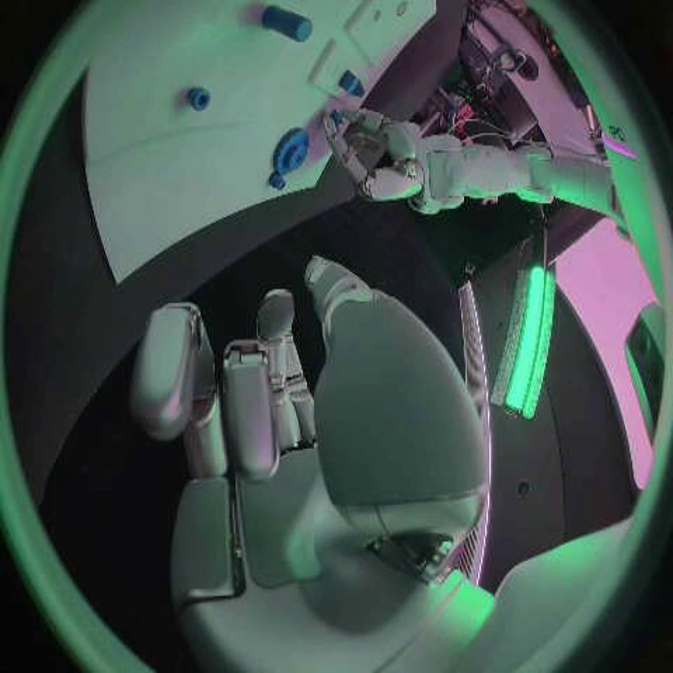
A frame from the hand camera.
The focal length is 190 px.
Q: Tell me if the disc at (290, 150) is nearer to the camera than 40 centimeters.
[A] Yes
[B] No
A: [A] Yes
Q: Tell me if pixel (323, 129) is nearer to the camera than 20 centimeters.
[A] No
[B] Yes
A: [A] No
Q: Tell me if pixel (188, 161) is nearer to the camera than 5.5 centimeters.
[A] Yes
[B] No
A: [B] No
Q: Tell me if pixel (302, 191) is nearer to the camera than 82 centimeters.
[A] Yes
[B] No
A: [A] Yes
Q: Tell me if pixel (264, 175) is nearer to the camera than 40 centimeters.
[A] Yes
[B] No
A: [A] Yes
